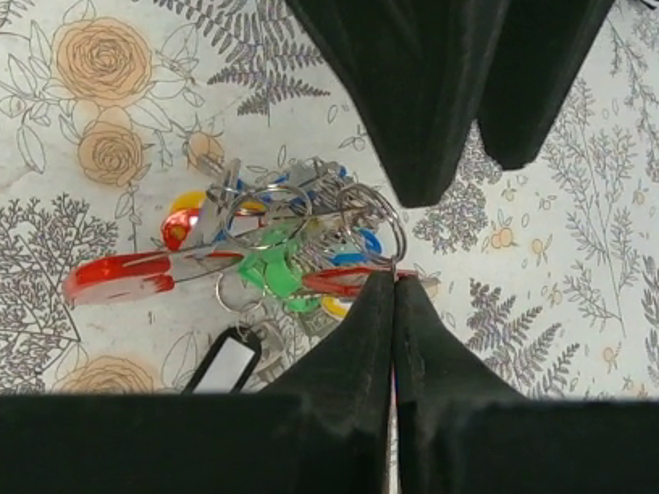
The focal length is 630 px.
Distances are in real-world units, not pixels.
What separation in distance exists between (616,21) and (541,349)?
22.7 centimetres

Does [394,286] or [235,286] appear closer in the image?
[394,286]

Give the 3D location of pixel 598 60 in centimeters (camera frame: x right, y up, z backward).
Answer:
(17.7, 12.3, -39.4)

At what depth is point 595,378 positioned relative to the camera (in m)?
0.38

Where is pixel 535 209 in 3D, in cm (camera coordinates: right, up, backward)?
(12.4, 2.3, -36.9)

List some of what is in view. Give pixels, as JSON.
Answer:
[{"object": "keys", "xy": [280, 257]}]

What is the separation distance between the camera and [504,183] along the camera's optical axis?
361mm

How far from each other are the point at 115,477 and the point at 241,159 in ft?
0.91

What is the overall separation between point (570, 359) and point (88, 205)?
0.919ft

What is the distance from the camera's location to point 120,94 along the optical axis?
28.4cm

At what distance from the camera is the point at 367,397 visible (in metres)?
0.08

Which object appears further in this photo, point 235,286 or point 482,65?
point 235,286

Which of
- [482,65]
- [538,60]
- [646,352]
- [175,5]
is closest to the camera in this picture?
[482,65]

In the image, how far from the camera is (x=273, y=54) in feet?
1.02

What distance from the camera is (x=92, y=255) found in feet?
0.91

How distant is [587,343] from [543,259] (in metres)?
0.06

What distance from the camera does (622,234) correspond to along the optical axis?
396 millimetres

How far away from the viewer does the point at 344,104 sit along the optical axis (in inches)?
12.75
